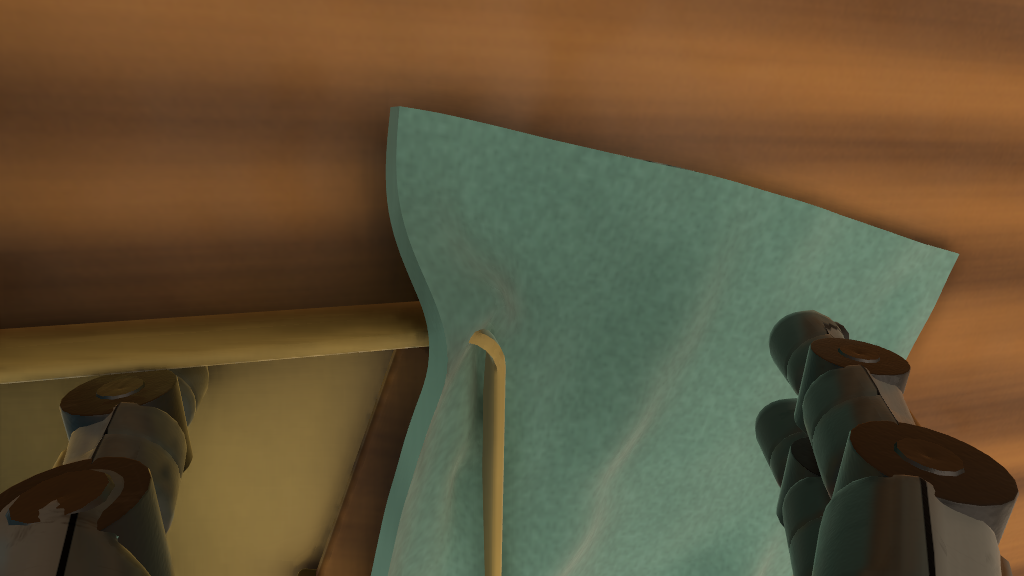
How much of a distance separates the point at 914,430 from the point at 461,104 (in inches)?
4.38

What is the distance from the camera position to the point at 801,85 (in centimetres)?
15.4

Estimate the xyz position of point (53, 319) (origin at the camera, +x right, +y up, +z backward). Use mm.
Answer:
(-107, -7, -123)

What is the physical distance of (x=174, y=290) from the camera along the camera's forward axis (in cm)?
12.8

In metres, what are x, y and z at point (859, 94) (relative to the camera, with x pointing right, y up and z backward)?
(0.106, 0.059, -0.160)

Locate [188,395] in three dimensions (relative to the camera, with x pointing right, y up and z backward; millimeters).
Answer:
(-69, -23, -112)

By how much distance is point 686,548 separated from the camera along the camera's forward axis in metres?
0.20

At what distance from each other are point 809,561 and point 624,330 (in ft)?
0.26

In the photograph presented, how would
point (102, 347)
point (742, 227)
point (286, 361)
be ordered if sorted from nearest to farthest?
1. point (102, 347)
2. point (286, 361)
3. point (742, 227)

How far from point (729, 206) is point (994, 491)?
0.10 meters

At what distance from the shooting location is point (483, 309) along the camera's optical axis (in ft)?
0.40

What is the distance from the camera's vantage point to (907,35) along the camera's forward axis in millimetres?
158

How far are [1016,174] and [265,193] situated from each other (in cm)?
24.6

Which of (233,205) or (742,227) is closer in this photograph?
(233,205)

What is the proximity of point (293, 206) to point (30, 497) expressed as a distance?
7.7 cm

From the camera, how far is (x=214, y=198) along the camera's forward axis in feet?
0.41

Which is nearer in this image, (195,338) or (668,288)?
(195,338)

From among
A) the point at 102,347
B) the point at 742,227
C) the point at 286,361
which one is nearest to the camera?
the point at 102,347

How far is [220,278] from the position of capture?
0.426 feet

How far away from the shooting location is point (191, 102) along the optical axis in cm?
11.7

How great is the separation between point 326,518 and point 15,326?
0.09 meters

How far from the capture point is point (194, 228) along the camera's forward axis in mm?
125

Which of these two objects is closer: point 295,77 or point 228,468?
point 295,77
